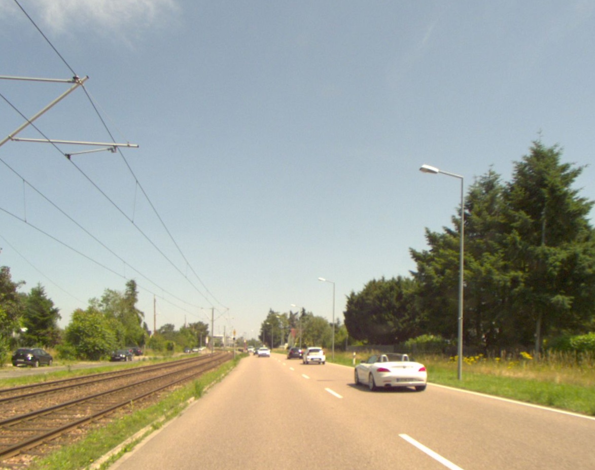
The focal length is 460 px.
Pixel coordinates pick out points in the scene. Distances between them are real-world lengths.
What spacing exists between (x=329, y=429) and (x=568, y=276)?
27.2 meters

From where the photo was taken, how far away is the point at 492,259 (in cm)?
3102

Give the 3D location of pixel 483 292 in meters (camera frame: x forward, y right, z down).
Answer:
(32.61, 12.58, 4.12)

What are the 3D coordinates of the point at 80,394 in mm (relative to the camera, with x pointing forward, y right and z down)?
(14748, -7591, 5439)

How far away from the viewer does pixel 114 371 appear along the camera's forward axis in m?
27.6

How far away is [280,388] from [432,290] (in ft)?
80.7

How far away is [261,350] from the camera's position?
6835 cm

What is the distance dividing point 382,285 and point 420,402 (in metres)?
48.5

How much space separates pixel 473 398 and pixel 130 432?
31.6 ft

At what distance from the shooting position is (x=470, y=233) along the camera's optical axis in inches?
1589

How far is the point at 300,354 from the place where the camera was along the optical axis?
52.7 m

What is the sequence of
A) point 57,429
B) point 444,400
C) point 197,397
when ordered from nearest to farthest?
point 57,429, point 444,400, point 197,397

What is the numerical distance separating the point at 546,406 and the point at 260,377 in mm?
15006

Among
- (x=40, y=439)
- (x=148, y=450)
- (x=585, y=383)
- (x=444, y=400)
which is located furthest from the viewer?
(x=585, y=383)

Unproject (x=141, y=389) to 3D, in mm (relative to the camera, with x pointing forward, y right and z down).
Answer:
(17577, -6432, 6181)

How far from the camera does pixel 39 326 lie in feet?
178

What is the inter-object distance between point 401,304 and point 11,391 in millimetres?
49845

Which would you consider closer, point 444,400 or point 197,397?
point 444,400

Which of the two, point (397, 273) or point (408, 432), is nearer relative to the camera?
point (408, 432)

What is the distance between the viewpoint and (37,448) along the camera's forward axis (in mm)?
6650

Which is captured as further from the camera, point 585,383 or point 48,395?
point 585,383

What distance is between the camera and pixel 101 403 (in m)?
12.9

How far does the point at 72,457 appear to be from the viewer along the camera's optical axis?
6.11 meters
